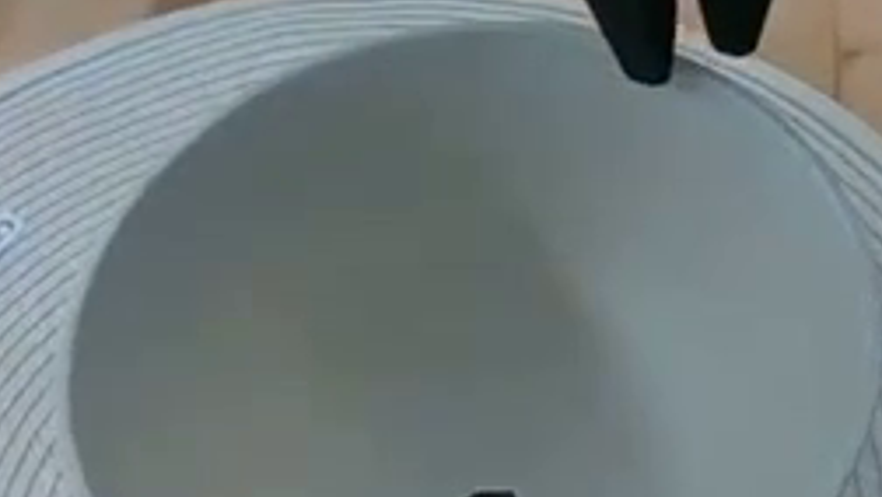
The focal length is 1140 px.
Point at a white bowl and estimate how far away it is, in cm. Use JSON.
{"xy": [530, 362], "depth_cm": 27.2}
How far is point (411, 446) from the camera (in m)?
0.26
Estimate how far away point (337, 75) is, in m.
0.24
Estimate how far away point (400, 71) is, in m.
0.25
